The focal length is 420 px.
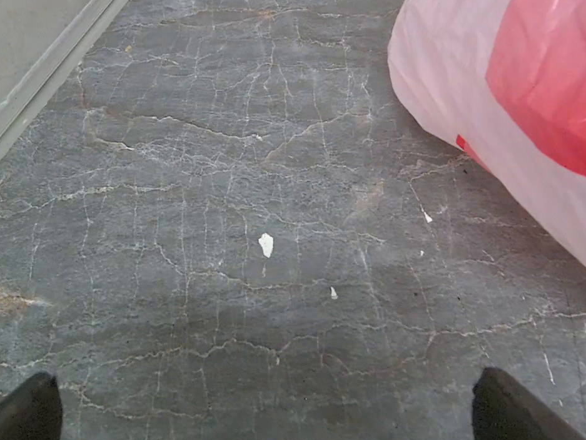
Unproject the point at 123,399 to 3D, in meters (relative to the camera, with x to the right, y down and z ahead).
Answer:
(-0.061, 0.059, 0.153)

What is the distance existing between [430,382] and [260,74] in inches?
6.55

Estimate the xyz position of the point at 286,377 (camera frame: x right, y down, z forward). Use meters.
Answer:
(-0.003, 0.051, 0.155)

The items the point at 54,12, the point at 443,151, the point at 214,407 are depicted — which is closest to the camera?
the point at 214,407

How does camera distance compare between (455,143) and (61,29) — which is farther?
(61,29)

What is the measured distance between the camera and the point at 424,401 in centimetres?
15.2

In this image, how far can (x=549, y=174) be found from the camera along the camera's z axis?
0.131 meters

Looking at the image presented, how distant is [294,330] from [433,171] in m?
0.094

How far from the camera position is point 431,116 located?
0.179 m

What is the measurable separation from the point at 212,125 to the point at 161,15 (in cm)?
11.0

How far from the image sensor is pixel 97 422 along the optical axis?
0.489 ft

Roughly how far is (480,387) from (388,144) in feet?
0.418

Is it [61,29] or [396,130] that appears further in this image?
[61,29]

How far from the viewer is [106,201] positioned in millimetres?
195

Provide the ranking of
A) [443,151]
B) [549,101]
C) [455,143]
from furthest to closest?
[443,151] > [455,143] > [549,101]

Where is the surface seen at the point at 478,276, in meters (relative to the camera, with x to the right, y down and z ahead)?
(0.072, 0.020, 0.172)

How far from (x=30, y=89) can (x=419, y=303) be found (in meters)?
0.269

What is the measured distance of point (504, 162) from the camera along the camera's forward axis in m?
0.147

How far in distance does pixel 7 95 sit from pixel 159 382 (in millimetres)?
259

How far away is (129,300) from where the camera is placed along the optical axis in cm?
17.0

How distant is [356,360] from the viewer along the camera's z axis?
0.158 metres

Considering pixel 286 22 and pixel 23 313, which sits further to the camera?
pixel 286 22

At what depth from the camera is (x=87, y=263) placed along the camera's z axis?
179 mm
